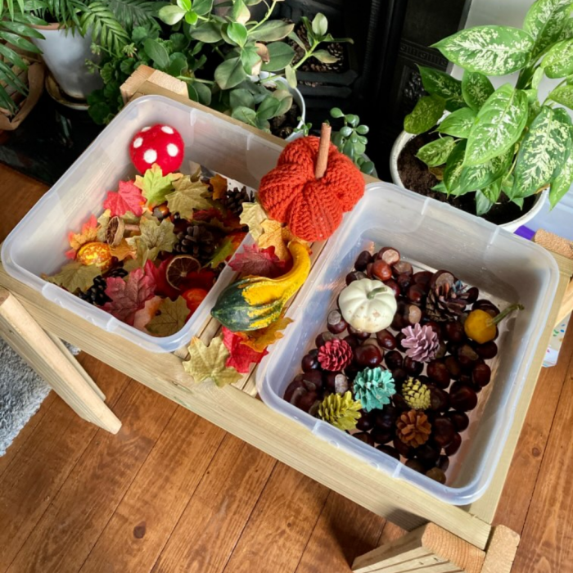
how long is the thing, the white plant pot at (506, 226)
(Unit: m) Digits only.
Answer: 0.25
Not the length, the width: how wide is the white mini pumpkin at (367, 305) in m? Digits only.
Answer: 0.08
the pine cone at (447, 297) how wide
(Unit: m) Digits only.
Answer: 0.06
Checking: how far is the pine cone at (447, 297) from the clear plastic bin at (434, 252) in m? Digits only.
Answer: 0.07
